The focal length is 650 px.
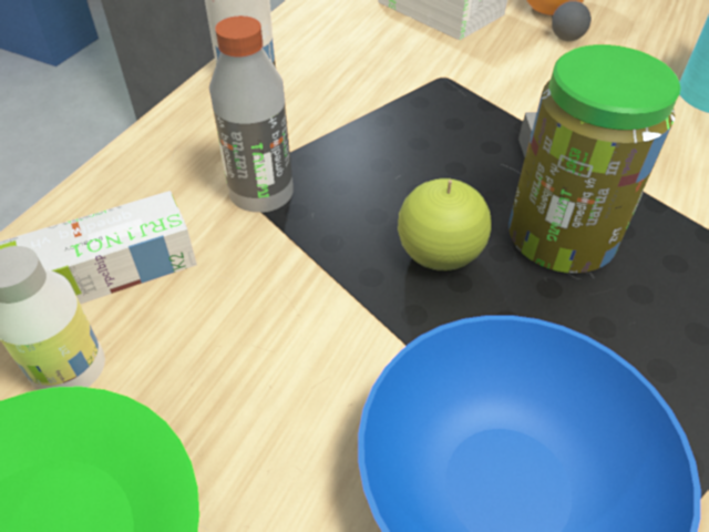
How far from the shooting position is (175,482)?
348 millimetres

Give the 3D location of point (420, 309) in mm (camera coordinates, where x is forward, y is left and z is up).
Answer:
(447, -46, -30)

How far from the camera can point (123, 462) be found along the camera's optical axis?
36.6cm

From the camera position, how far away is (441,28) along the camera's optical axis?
27.58 inches

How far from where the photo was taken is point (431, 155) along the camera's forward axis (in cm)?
56.0

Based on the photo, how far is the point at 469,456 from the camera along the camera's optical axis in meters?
0.37

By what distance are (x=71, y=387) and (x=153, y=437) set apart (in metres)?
0.06

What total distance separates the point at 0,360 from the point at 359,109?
0.37 metres

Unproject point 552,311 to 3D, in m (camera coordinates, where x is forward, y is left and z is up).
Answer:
(0.446, -0.136, -0.032)

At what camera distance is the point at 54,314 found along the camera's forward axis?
1.176 feet

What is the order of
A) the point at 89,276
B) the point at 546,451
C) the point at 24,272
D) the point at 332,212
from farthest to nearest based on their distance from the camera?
the point at 332,212 → the point at 89,276 → the point at 546,451 → the point at 24,272

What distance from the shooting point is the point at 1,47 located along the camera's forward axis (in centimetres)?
238.8

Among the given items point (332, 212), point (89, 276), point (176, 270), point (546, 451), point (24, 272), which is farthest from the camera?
point (332, 212)

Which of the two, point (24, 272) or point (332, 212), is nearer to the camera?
point (24, 272)

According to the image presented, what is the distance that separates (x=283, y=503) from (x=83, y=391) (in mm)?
135

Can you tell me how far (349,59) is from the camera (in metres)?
0.67

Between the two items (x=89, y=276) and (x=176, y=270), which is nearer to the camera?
(x=89, y=276)

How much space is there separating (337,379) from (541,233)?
0.569 ft

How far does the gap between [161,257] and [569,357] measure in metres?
0.28

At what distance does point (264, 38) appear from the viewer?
0.61 meters

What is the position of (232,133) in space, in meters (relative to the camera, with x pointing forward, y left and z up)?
(0.458, 0.087, 0.094)

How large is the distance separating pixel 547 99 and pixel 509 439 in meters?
0.21
